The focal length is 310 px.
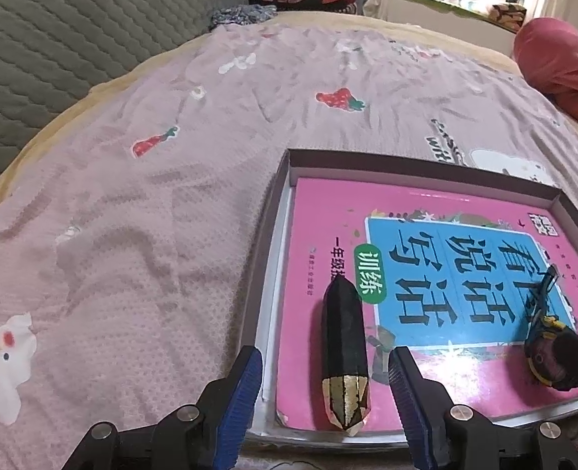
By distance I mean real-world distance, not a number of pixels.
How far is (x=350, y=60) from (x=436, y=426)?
0.63 m

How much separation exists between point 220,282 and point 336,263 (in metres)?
0.08

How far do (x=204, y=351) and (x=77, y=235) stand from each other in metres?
0.16

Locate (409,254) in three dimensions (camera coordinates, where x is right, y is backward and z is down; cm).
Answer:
(8.8, -21.3, 1.3)

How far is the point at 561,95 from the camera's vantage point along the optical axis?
635mm

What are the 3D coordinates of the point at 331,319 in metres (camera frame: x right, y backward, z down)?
(0.022, -0.158, 0.045)

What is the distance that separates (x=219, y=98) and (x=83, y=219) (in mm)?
268

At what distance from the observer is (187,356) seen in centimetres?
16.3

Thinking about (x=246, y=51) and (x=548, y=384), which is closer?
(x=548, y=384)

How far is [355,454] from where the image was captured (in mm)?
119

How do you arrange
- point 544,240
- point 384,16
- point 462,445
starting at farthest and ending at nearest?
point 384,16 > point 544,240 > point 462,445

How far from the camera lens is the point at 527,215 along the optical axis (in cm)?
24.9

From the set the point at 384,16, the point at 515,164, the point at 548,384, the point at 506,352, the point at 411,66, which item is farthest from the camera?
the point at 384,16

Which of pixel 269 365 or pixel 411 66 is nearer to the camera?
pixel 269 365

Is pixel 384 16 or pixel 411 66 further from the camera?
pixel 384 16

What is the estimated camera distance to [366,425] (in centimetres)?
13.1

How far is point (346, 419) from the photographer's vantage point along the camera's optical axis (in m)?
0.12

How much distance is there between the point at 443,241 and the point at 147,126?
0.37 metres

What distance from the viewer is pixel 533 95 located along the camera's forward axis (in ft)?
1.91

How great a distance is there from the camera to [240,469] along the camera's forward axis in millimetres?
116

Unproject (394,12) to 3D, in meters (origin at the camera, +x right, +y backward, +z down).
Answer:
(0.816, -2.057, -1.972)

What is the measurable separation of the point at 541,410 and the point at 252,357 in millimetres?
179

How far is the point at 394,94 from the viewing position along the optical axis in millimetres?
442
